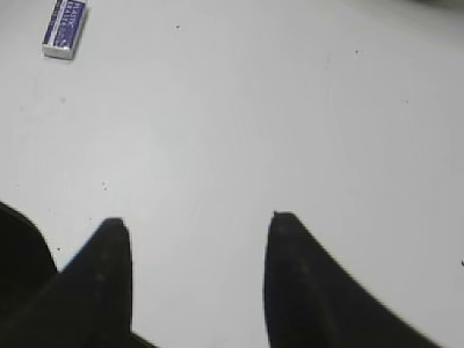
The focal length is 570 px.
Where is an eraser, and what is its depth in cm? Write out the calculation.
Pixel: (64, 26)
Edge pixels: (49, 23), (81, 34)
Apparent size = √((81 − 49)² + (34 − 23)²) = 34 px
Real size ≈ 2.2 cm
Distance = focal length × real size ÷ apparent size = 570 × 2.2 ÷ 34 = 36.9 cm
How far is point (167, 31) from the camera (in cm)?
40.5
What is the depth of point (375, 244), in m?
0.343
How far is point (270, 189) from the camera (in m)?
0.353
